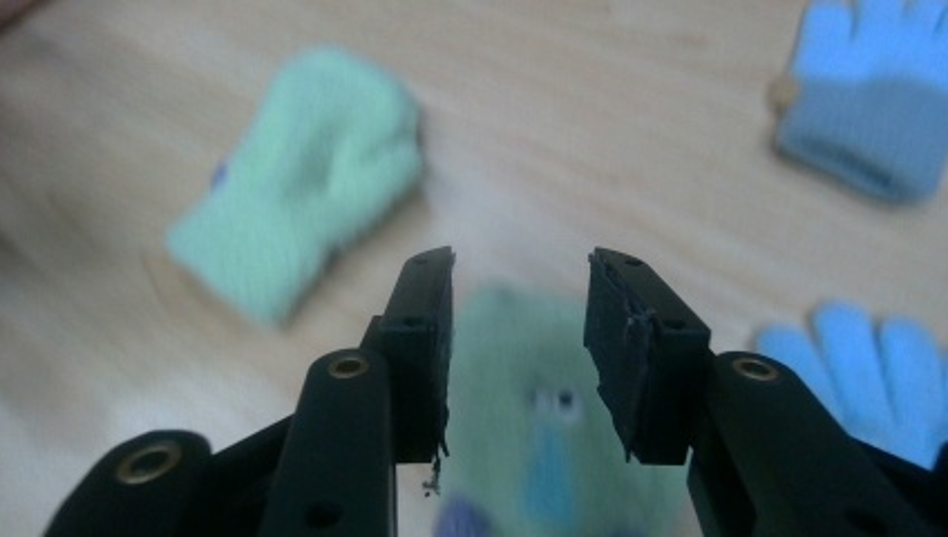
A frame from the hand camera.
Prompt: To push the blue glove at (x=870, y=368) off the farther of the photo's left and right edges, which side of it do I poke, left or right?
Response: right

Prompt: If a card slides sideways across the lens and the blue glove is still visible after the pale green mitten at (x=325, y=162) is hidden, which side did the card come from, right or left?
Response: left

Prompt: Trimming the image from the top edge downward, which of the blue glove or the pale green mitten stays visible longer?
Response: the blue glove

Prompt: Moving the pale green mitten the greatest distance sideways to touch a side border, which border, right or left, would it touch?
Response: right

